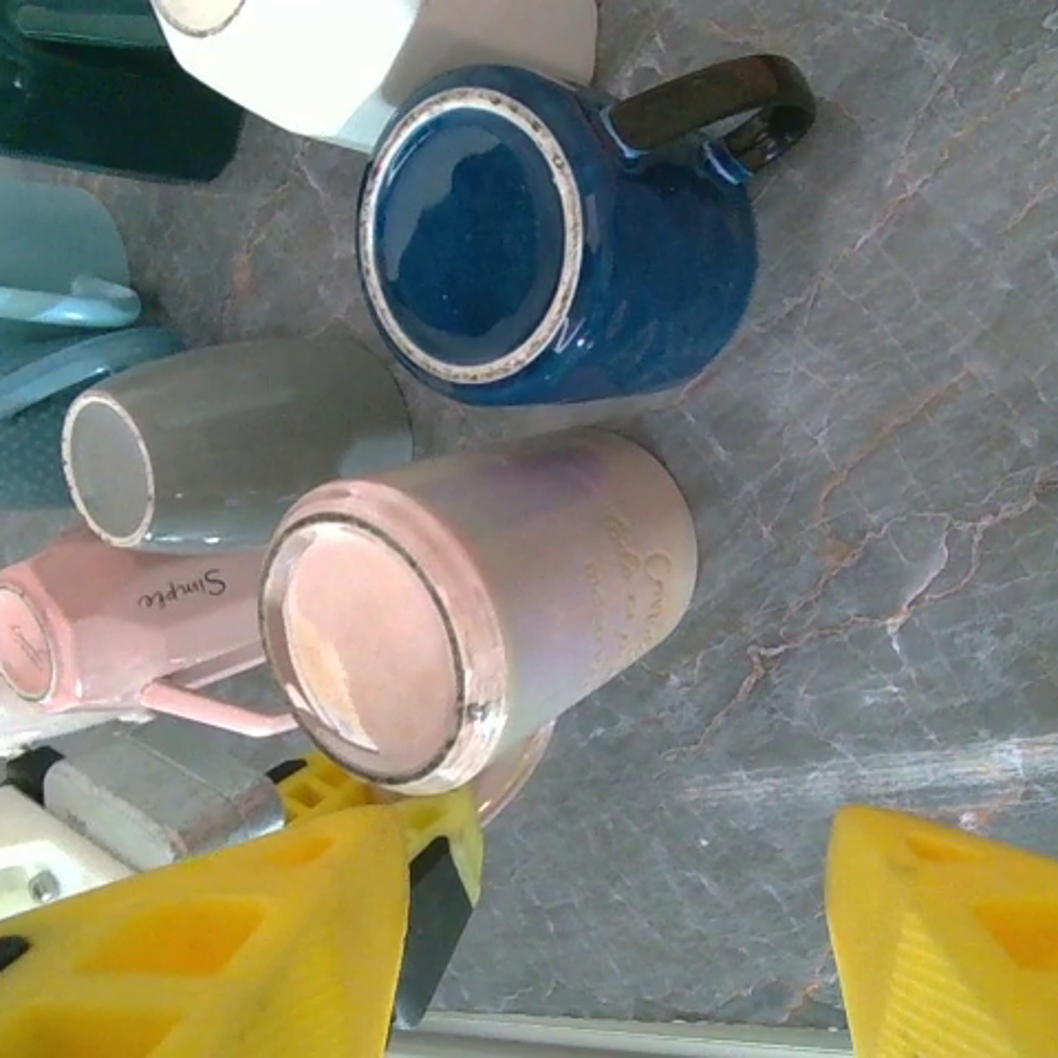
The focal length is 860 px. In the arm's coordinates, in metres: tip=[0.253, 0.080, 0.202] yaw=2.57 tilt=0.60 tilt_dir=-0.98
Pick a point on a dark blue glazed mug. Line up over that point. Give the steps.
Dark blue glazed mug: at (563, 265)
Going straight down, the gripper lands at: (960, 519)
Offset right in the image ≈ -0.077 m
Offset up in the image ≈ 0.069 m
Image right, in the arm's axes = (cos(yaw), sin(yaw)) = (cos(2.57), sin(2.57)) = (-0.841, 0.541)
Image up, in the arm's axes = (-sin(yaw), cos(yaw)) = (-0.541, -0.841)
Move = offset right × image right + offset up × image up = -0.077 × (-0.841, 0.541) + 0.069 × (-0.541, -0.841) = (0.027, -0.100) m
New position = tip + move = (0.253, 0.080) + (0.027, -0.100) = (0.280, -0.020) m
Length of the move = √(0.027² + (-0.100)²) = 0.104 m
Lined up before the move (within 0.02 m)? 0.104 ≥ 0.02, so no
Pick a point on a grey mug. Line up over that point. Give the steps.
Grey mug: at (254, 441)
Going straight down, the gripper lands at: (960, 519)
Offset right in the image ≈ -0.216 m
Offset up in the image ≈ 0.017 m
Image right, in the arm's axes = (cos(yaw), sin(yaw)) = (cos(2.57), sin(2.57)) = (-0.841, 0.541)
Image up, in the arm's axes = (-sin(yaw), cos(yaw)) = (-0.541, -0.841)
Move = offset right × image right + offset up × image up = -0.216 × (-0.841, 0.541) + 0.017 × (-0.541, -0.841) = (0.172, -0.131) m
New position = tip + move = (0.253, 0.080) + (0.172, -0.131) = (0.425, -0.051) m
Length of the move = √(0.172² + (-0.131)²) = 0.216 m
Lined up before the move (within 0.02 m)? 0.216 ≥ 0.02, so no
